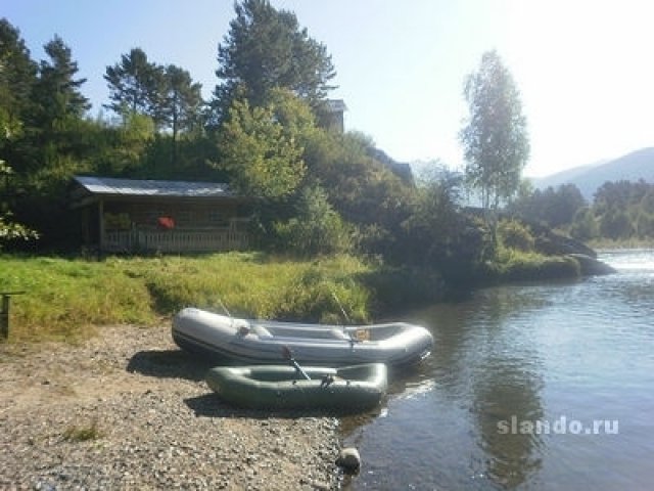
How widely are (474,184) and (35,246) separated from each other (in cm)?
2930

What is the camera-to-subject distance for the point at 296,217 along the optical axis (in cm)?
3164

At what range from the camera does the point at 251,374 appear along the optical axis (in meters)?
11.5

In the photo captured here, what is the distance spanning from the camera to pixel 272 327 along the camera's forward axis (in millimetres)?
14492

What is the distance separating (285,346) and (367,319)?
8200 millimetres

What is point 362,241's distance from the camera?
3272cm

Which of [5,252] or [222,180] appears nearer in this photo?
[5,252]

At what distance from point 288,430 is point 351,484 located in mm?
1786

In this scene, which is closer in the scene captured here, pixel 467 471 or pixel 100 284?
pixel 467 471

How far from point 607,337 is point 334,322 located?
8894 mm

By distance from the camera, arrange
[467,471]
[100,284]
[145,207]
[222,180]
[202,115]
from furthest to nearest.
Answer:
[202,115] → [222,180] → [145,207] → [100,284] → [467,471]

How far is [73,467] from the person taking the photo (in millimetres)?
7152

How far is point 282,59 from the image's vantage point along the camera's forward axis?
42.5m

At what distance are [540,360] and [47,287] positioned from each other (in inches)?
522

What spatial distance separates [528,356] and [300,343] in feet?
23.3

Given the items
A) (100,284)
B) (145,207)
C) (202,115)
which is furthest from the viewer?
(202,115)

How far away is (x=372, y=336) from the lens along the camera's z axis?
1578 centimetres

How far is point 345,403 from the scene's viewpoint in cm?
1126

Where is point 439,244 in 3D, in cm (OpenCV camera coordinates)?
(657, -3, 3400)

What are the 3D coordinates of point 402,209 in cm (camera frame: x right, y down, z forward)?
(469, -227, 3647)

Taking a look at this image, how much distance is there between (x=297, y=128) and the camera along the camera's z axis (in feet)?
130

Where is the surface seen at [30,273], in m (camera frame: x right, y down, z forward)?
(-8.36, 0.79, 16.44)

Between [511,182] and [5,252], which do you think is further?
[511,182]
